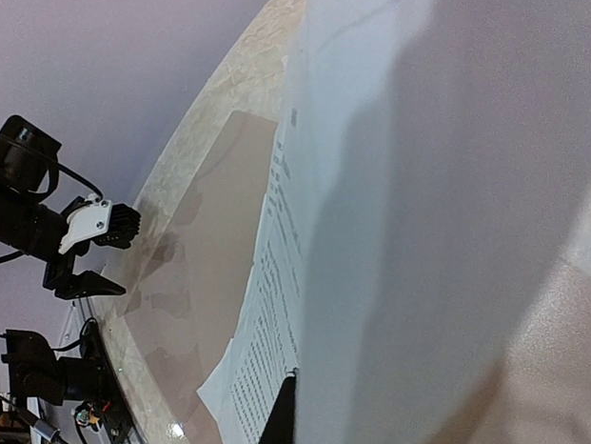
[request] The surface at x=34, y=118 is less than 700 mm from camera, true?
[reply] yes
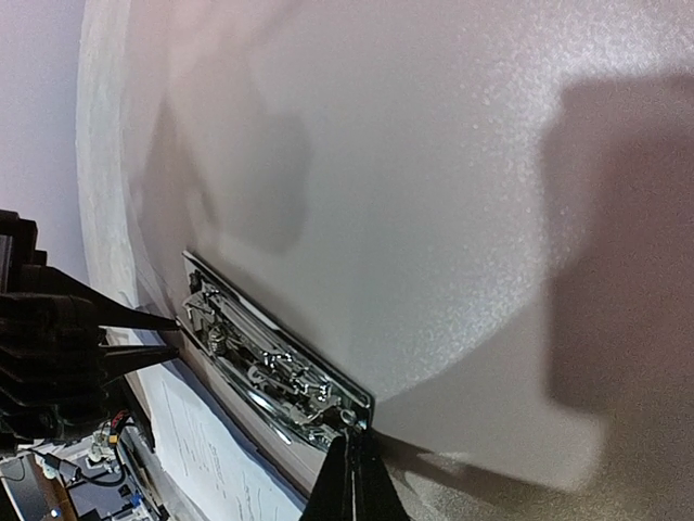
[request] The surface at x=296, y=379 is less than 200 mm from camera, true?
[reply] yes
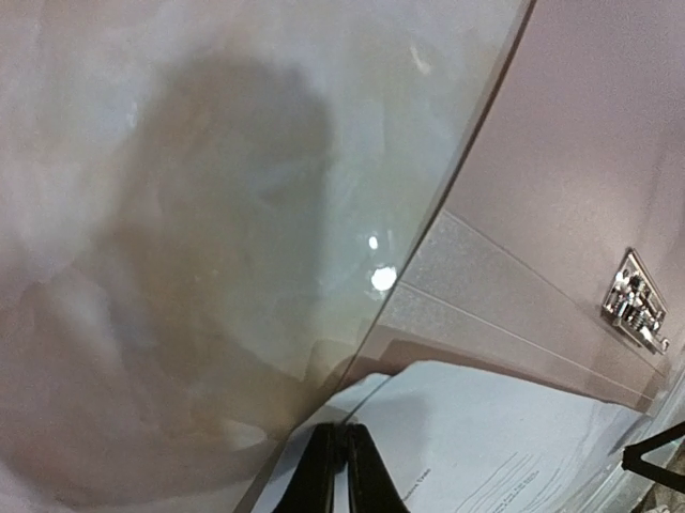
[request] The surface at x=502, y=277 is less than 140 mm from camera, true?
[reply] yes
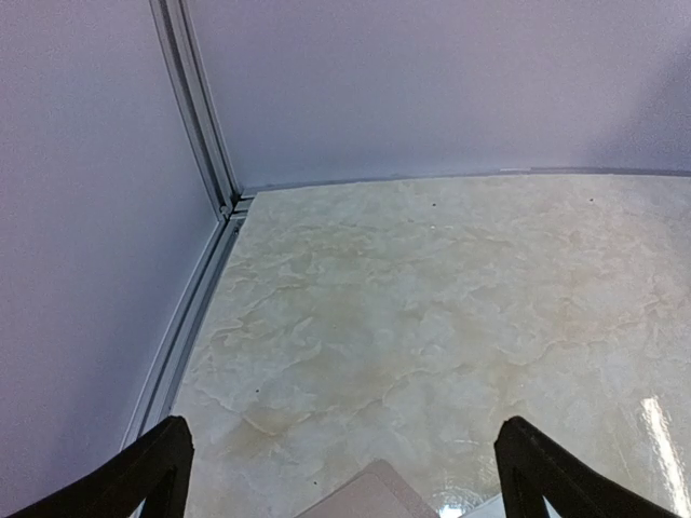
[request] The surface at x=396, y=23 is less than 160 mm from camera, true?
[reply] no
